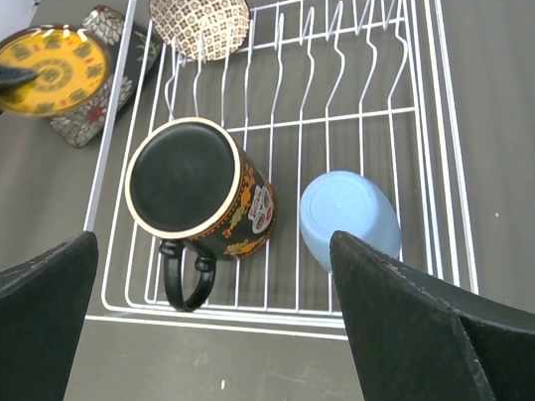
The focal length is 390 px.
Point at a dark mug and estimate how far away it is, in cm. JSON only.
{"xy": [198, 194], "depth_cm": 29.8}
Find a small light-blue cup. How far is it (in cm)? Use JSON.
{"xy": [340, 200], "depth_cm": 25.8}
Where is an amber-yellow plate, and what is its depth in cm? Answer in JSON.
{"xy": [69, 60], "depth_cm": 48.5}
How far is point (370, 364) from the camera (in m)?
0.111
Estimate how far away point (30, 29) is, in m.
0.492
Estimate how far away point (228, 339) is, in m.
0.385
